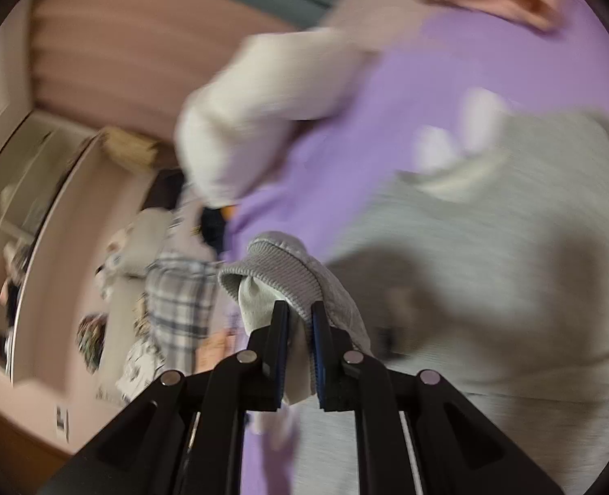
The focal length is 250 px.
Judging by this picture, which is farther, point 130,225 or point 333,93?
point 130,225

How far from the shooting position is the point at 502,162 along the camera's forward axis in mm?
158

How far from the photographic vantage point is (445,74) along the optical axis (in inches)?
7.67

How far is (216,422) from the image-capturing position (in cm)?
4.9

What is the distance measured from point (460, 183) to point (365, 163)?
13.7 centimetres

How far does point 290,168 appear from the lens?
16.20 inches

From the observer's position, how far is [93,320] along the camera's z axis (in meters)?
0.92

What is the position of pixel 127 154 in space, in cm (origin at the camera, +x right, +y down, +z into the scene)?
(-111.6, -58.9, 120.4)

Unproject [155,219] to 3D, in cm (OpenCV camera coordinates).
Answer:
(-79.5, -15.1, 116.0)

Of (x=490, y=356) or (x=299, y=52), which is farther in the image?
(x=299, y=52)

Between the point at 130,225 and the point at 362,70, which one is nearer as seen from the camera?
the point at 362,70

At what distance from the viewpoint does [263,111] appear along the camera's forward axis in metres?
0.30

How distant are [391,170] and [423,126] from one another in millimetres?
67

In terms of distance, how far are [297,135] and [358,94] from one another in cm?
13.7

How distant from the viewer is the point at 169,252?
97.8 centimetres

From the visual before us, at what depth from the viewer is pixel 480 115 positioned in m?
0.17

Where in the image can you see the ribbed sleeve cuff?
(275,257)

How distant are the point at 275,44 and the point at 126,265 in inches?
51.53
